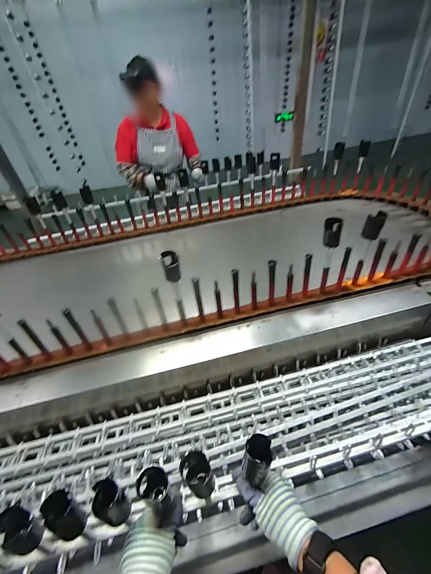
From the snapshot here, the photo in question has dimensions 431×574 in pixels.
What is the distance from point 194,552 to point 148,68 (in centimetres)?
188.6

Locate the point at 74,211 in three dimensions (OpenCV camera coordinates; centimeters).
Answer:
(-61.2, -32.8, 114.1)

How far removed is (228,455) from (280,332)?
0.321 meters

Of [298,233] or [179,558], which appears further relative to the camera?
[298,233]

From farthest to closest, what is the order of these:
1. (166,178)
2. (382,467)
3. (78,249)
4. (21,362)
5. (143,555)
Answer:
(166,178)
(78,249)
(21,362)
(382,467)
(143,555)

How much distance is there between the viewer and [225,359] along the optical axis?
770 millimetres

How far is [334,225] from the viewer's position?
0.651 metres

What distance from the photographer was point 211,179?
4.988 ft

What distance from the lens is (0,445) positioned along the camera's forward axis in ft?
2.227

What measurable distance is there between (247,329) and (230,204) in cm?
72.7

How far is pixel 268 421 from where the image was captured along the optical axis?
25.80 inches

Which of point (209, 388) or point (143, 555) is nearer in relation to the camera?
point (143, 555)

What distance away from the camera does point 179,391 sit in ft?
2.359

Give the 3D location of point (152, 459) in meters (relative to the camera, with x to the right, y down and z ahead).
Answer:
(-0.146, 0.400, 0.606)

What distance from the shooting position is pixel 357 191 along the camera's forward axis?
4.220ft

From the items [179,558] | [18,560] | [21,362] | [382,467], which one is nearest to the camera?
[18,560]

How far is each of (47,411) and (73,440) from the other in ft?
0.412

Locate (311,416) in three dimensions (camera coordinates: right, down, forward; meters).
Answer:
(0.231, 0.312, 0.631)

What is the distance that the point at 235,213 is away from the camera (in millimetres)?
1263

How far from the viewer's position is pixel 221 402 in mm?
701

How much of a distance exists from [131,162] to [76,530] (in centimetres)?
167.9

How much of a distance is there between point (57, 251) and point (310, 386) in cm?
115.9

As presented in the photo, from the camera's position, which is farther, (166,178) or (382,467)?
(166,178)
